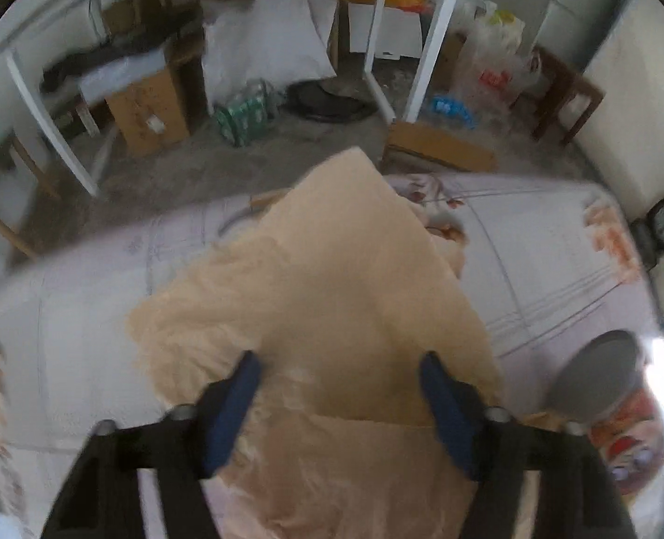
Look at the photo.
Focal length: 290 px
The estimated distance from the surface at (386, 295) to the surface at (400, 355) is 1 in.
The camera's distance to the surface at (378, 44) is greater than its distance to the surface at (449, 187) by 38 in.
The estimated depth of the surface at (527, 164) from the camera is 40 in.
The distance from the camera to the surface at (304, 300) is 5 in.
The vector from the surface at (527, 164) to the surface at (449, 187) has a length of 49 in.
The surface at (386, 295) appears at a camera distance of 5 in.
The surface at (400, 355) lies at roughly 5 in from the camera.
